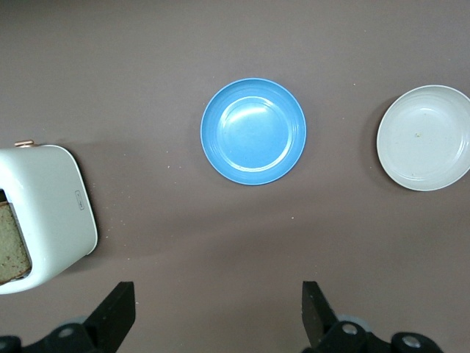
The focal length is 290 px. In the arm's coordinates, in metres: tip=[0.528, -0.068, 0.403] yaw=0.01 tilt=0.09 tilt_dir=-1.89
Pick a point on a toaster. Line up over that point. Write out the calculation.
Toaster: at (41, 182)
Going straight down, the gripper lands at: (237, 177)
Error right in the image ≈ -0.310 m
Error up in the image ≈ 0.016 m
Image right, in the arm's axes = (cos(yaw), sin(yaw)) = (cos(0.01), sin(0.01)) = (1.000, 0.010)
Image up, in the arm's axes = (-sin(yaw), cos(yaw)) = (-0.010, 1.000)
Move = error right × image right + error up × image up = -0.310 × (1.000, 0.010) + 0.016 × (-0.010, 1.000) = (-0.310, 0.013) m
New position = tip + move = (0.528, -0.068) + (-0.310, 0.013) = (0.218, -0.055) m
Length of the move = √((-0.310)² + 0.013²) = 0.310 m
Lined up to begin with (within 0.02 m)? 0.310 ≥ 0.02, so no
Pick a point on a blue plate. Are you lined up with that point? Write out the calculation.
Blue plate: at (253, 129)
Going straight down, the gripper lands at: (237, 177)
Error right in the image ≈ 0.033 m
Error up in the image ≈ 0.093 m
Image right, in the arm's axes = (cos(yaw), sin(yaw)) = (cos(0.01), sin(0.01)) = (1.000, 0.010)
Image up, in the arm's axes = (-sin(yaw), cos(yaw)) = (-0.010, 1.000)
Move = error right × image right + error up × image up = 0.033 × (1.000, 0.010) + 0.093 × (-0.010, 1.000) = (0.032, 0.093) m
New position = tip + move = (0.528, -0.068) + (0.032, 0.093) = (0.560, 0.025) m
Length of the move = √(0.032² + 0.093²) = 0.098 m
Lined up (within 0.02 m)? 0.098 ≥ 0.02, so no
